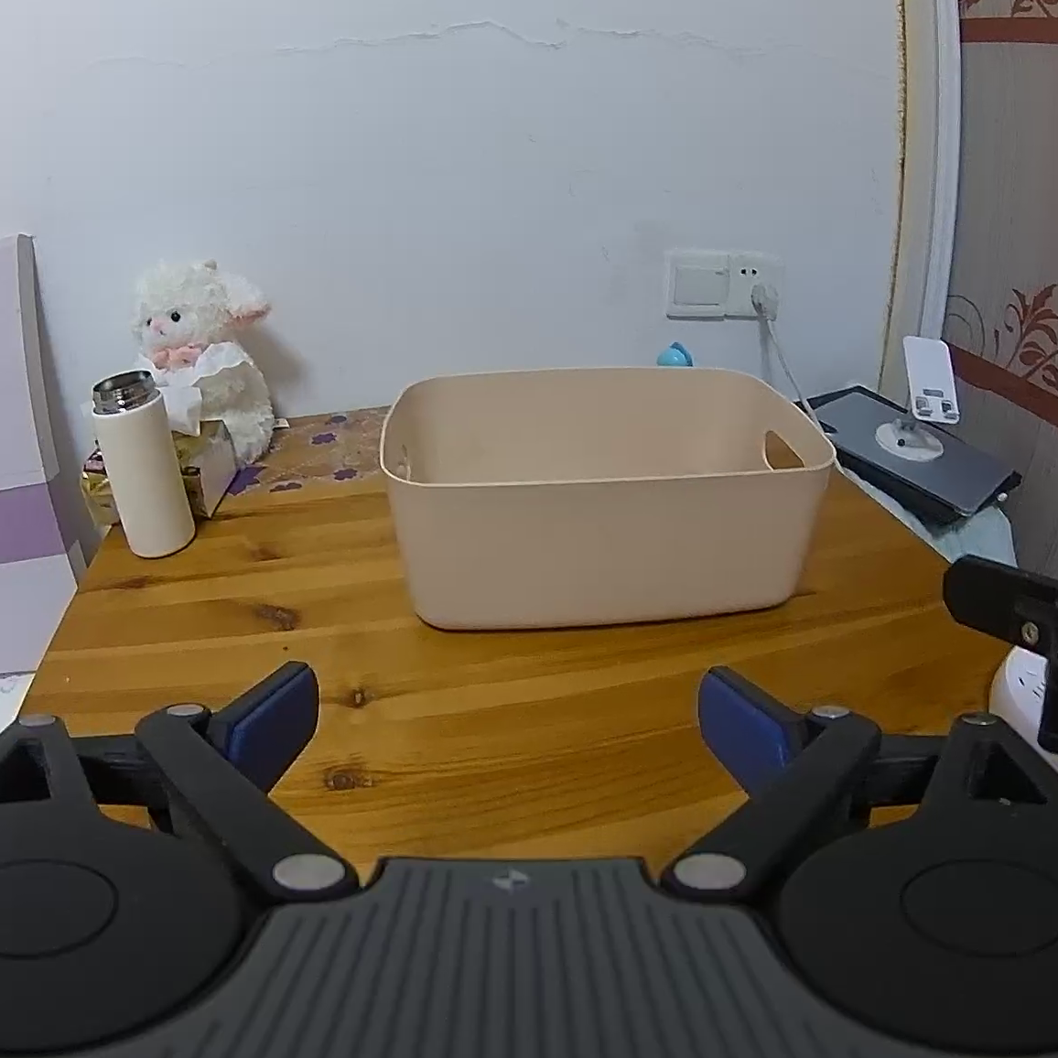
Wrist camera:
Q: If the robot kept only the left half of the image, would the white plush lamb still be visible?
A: yes
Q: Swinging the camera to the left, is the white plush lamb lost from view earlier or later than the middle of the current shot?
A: later
